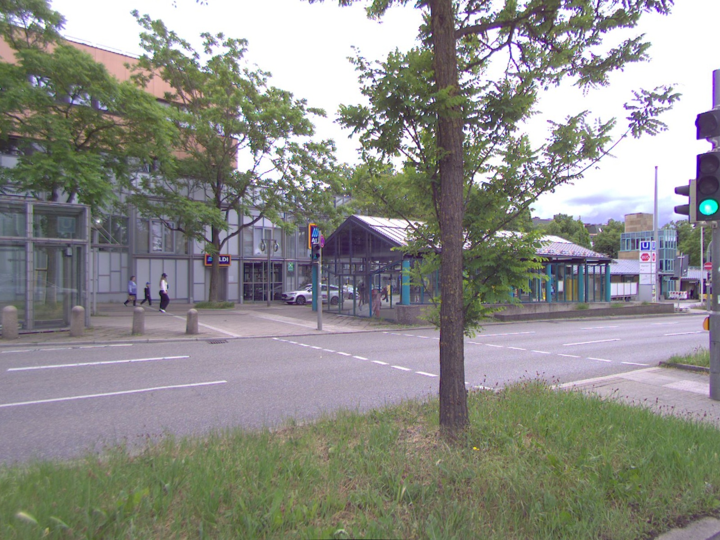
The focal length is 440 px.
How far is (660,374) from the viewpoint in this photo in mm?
7190

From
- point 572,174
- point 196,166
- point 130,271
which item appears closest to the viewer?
point 572,174

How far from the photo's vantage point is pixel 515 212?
11.0ft

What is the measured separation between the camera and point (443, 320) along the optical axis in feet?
11.0

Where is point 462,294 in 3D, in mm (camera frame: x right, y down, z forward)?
(856, 194, 3704)

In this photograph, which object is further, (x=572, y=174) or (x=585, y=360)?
(x=585, y=360)

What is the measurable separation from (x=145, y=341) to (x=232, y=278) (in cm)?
1889

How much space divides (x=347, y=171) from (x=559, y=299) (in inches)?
939

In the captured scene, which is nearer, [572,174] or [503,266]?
[572,174]

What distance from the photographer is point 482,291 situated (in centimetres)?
348

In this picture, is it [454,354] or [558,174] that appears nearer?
[558,174]

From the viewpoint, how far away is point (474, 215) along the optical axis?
12.0 feet

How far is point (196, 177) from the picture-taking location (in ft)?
76.3

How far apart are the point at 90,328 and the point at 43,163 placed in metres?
5.36

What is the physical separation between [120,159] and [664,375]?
19192mm

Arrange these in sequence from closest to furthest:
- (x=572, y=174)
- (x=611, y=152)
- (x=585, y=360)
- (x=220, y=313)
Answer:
(x=572, y=174)
(x=611, y=152)
(x=585, y=360)
(x=220, y=313)

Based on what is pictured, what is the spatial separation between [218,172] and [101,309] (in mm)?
9747

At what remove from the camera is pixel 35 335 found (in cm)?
1139

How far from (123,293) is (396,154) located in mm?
26624

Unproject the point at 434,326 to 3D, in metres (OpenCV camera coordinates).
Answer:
(0.58, 0.43, 3.49)

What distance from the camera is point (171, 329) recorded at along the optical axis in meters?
13.3

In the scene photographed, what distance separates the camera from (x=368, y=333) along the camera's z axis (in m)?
13.8

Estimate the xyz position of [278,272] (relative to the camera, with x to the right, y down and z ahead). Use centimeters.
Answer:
(-593, 22, 3220)
